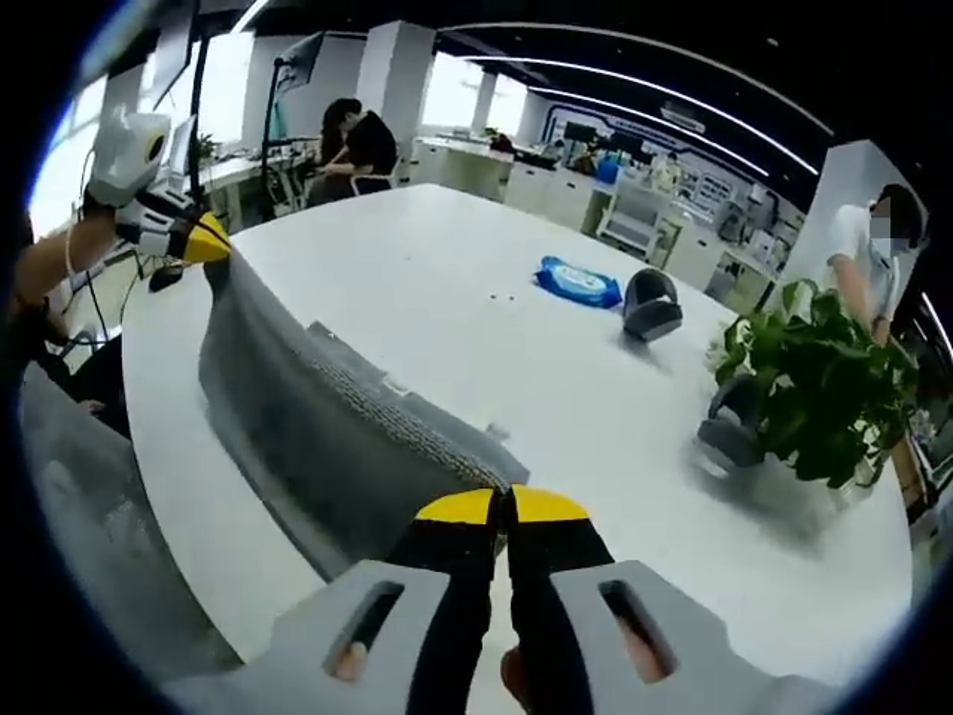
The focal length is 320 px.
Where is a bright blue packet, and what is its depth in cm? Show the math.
Position in the image: (584, 286)
Opposite edges: (538, 269), (621, 300)
Size in the image = √((621 - 538)² + (300 - 269)²) = 89 px
Real size ≈ 17.5 cm
Depth = focal length · real size / size in the image = 320 · 17.5 / 89 = 62.9 cm
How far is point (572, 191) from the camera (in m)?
2.383
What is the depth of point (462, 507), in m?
0.090
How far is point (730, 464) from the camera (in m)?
0.324
